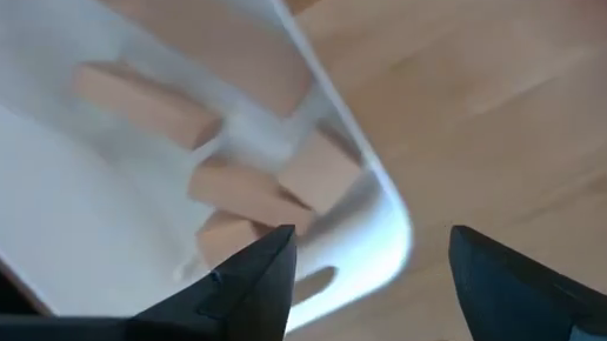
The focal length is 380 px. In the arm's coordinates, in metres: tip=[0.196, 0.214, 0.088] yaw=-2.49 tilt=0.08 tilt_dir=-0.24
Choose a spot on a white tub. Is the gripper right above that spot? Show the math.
White tub: at (360, 175)
Where the gripper would land: (373, 161)
Offset right in the image ≈ -0.007 m
Offset up in the image ≈ -0.007 m
Image right, in the arm's axes = (cos(yaw), sin(yaw)) = (cos(-2.49), sin(-2.49)) = (-0.795, -0.606)
Image up, in the arm's axes = (-sin(yaw), cos(yaw)) = (0.606, -0.795)
Move = offset right × image right + offset up × image up = -0.007 × (-0.795, -0.606) + (-0.007) × (0.606, -0.795) = (0.001, 0.010) m
Target = tip + move = (0.196, 0.214) + (0.001, 0.010) = (0.197, 0.224) m
Length of the move = √(0.001² + 0.010²) = 0.010 m
Lined up (within 0.02 m)? 0.010 < 0.02, so yes
